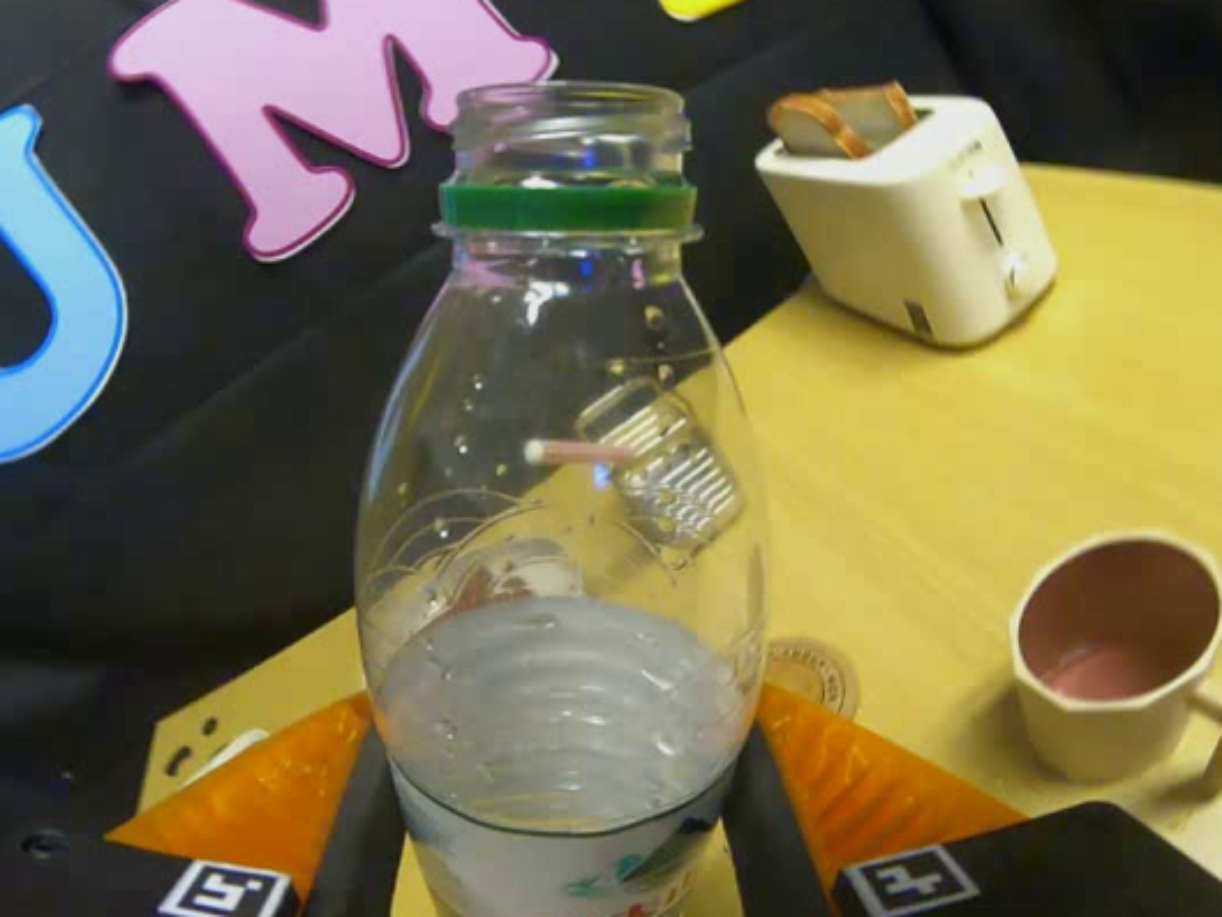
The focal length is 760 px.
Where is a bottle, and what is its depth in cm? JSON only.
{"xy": [564, 511], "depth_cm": 9.0}
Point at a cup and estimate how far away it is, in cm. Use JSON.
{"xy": [1119, 622], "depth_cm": 23.9}
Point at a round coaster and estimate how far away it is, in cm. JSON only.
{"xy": [811, 668], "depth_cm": 36.3}
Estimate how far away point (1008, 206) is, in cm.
44.8
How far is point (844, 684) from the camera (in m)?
0.342
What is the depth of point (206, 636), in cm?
67.0
